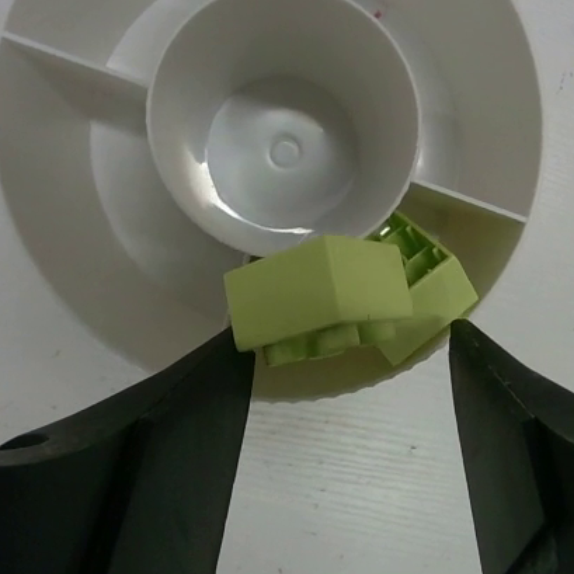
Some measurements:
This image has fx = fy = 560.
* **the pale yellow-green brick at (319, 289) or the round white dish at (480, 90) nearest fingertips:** the pale yellow-green brick
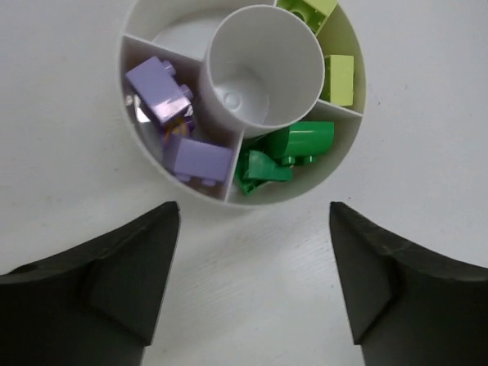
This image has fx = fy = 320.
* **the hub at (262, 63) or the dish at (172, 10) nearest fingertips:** the hub
